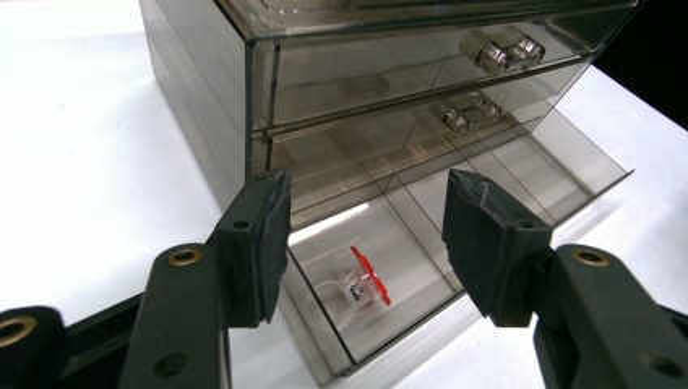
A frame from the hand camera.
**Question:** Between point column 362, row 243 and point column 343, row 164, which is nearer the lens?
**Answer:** point column 343, row 164

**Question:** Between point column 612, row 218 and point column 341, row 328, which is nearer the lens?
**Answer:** point column 341, row 328

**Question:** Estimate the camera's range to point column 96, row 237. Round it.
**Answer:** 0.15m

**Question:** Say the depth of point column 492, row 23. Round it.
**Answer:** 0.13m

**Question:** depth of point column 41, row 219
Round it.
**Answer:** 0.15m

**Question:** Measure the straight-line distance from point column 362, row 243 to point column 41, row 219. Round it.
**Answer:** 0.14m

